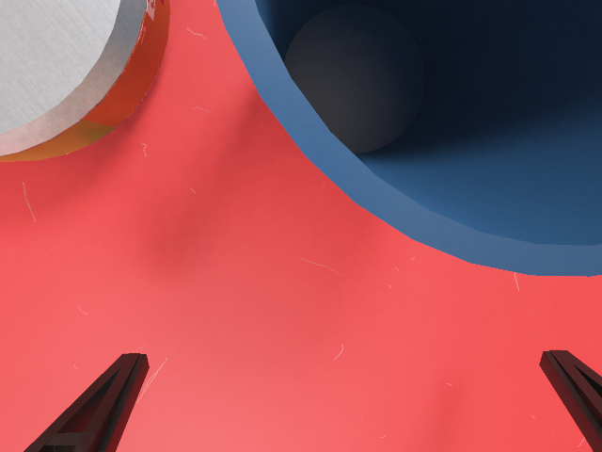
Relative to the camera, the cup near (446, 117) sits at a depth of 120 millimetres.
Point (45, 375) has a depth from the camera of 143 millimetres.
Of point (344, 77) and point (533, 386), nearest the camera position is point (344, 77).
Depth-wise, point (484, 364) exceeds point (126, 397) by 51 millimetres.
